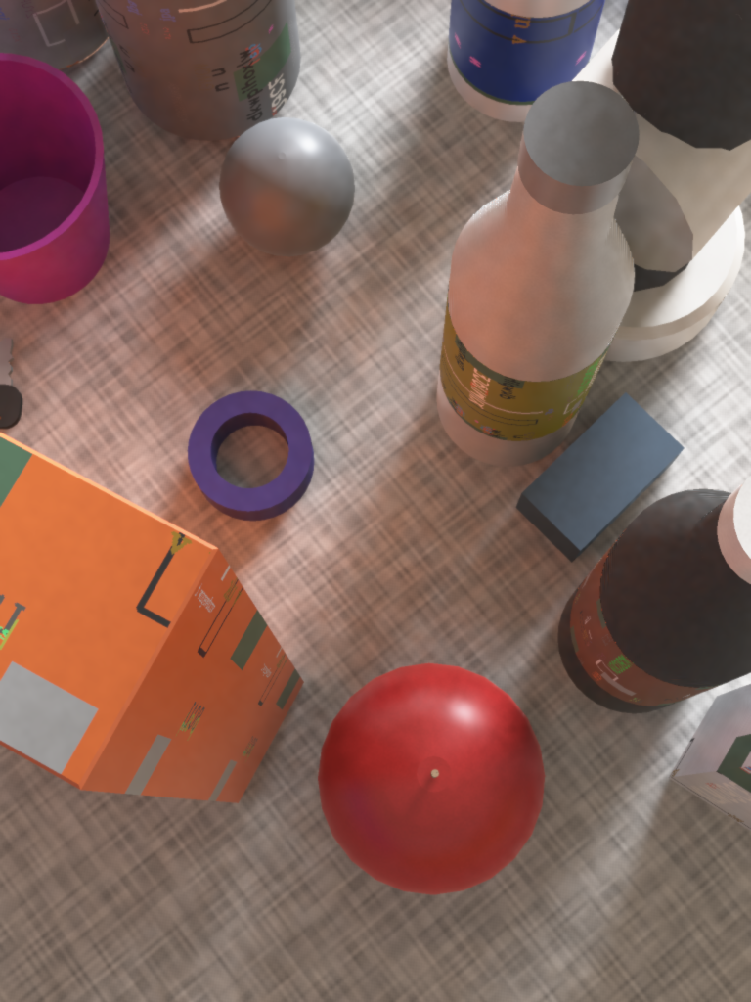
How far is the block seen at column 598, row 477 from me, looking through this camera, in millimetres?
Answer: ~544 mm
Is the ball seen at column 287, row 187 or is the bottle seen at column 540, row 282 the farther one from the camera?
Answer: The ball
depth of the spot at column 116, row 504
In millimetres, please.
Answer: ~278 mm
